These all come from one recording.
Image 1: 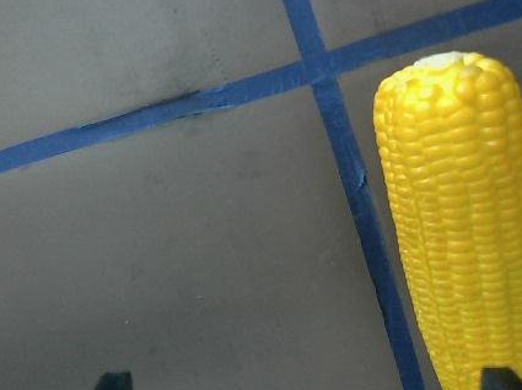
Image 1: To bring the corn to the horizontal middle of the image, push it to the left.
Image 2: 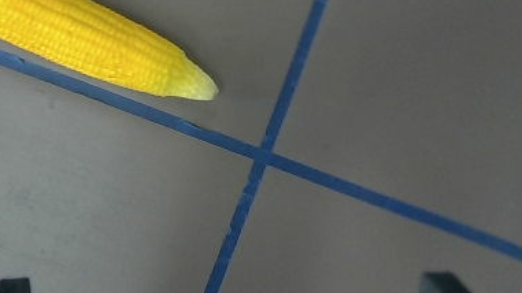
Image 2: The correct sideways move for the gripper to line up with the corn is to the left.
